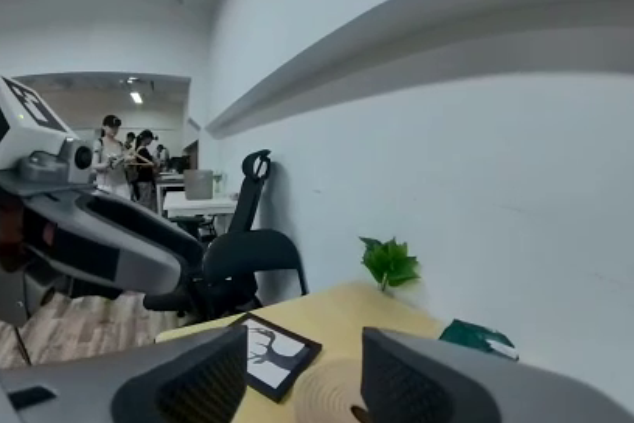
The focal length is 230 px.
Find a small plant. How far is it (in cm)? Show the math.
Location: (387, 263)
Opposite edges: (388, 239), (391, 284)
Size in pixels = sqrt((391 - 388)^2 + (284 - 239)^2) = 45 px
Actual size: about 12.3 cm
Depth = focal length * actual size / size in pixels = 230 * 12.3 / 45 = 62.9 cm
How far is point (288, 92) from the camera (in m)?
1.140
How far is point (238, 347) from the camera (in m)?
0.085
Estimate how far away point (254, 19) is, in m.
1.140
